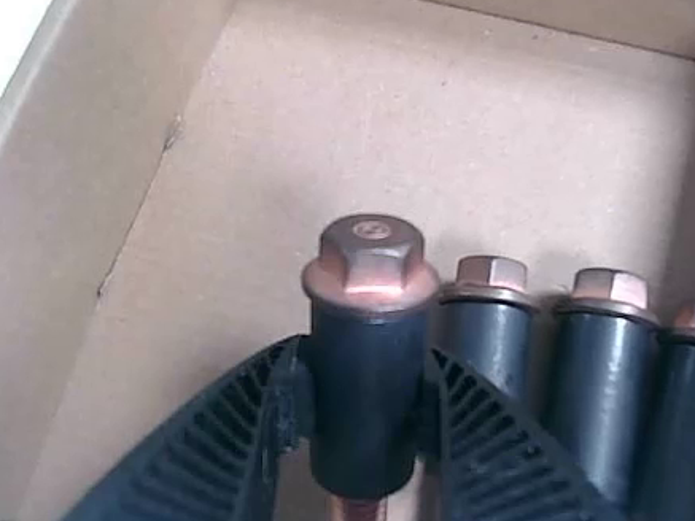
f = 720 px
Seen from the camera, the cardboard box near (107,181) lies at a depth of 17 centimetres.
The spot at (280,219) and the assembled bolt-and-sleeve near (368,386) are 7 centimetres apart.
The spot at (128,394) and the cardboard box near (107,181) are 5 centimetres apart.
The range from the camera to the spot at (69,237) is 17 centimetres.
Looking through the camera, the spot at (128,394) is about 17 centimetres away.
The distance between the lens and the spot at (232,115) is 20 centimetres.
